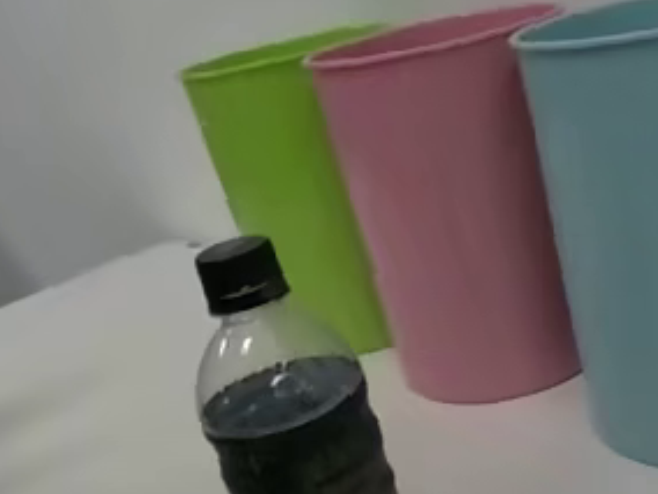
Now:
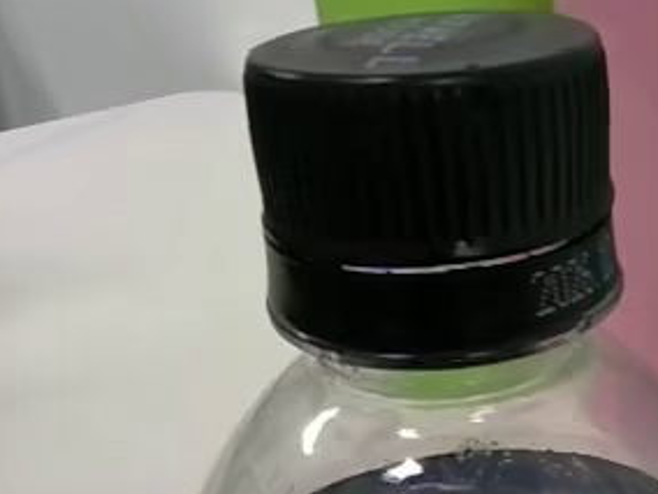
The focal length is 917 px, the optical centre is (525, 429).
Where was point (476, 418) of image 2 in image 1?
[259, 326]
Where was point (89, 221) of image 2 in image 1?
[96, 345]
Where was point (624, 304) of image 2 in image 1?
[409, 325]
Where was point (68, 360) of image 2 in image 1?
[106, 422]
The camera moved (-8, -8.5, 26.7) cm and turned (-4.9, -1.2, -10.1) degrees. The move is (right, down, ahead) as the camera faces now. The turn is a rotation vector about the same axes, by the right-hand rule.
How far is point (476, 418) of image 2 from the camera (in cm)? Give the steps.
Match in image 1: (259, 326)
Lens distortion: small
With the camera's turn undone = (259, 326) rotated by (4.9, 1.2, 10.1) degrees = (305, 203)
Shift in y = 203 - 418 = -215 px
Pixels from centre = 203 - 429 = -226 px
Depth = (focal length * move down - pixels from centre * move ahead) / shift = (917 * (-8.5) - (-226) * 26.7) / (-215) = (-7794.5 - (-6034.2)) / (-215) = -1760.3 / (-215) = 8.2 cm
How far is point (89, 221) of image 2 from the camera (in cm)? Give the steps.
Match in image 1: (96, 345)
Lens distortion: small
With the camera's turn undone = (96, 345) rotated by (4.9, 1.2, 10.1) degrees = (141, 194)
Shift in x = 141 - 89 = 52 px
Pixels from centre = 141 - 525 = -384 px
Depth = (focal length * move right - pixels from centre * move ahead) / shift = (917 * (-8) - (-384) * 26.7) / 52 = (-7336 - (-10252.8)) / 52 = 2916.8 / 52 = 56.1 cm
